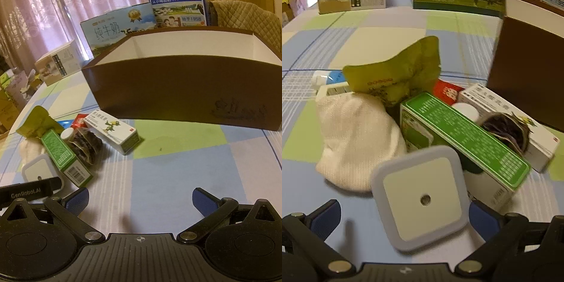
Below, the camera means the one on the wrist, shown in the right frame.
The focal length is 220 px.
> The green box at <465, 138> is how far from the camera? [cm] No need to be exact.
16 centimeters
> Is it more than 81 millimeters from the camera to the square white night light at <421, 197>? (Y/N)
Y
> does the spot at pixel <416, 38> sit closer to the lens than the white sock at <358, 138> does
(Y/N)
N
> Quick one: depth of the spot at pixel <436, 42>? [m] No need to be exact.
0.16 meters
